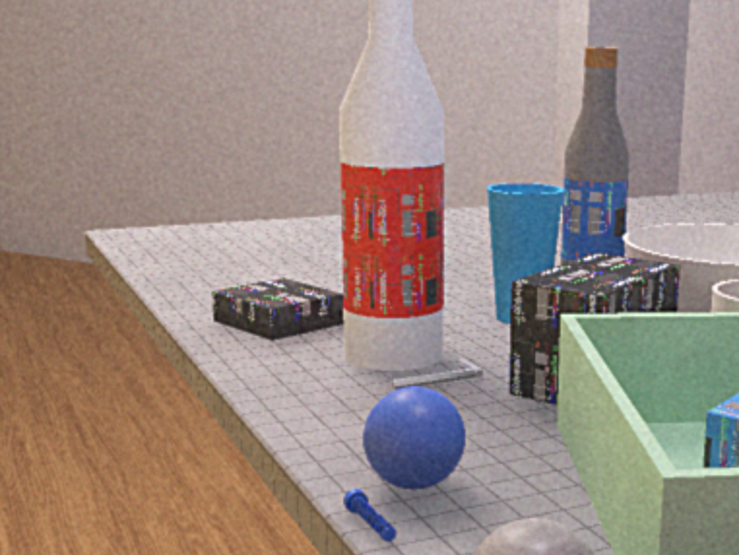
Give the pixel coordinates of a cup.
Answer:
(520, 235)

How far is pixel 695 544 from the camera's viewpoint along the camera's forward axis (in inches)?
17.38

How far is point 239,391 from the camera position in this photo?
2.587 ft

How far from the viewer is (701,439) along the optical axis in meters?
0.667

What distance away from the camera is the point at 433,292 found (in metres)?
0.828

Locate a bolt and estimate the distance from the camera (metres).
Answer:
(369, 515), 0.563 metres

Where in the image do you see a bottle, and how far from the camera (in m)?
[392,185], 0.796 m

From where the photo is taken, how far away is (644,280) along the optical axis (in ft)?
2.467

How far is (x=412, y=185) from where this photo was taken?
2.621 ft

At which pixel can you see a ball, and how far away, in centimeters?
[414, 437], 58.5 centimeters

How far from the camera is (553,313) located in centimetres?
73.2
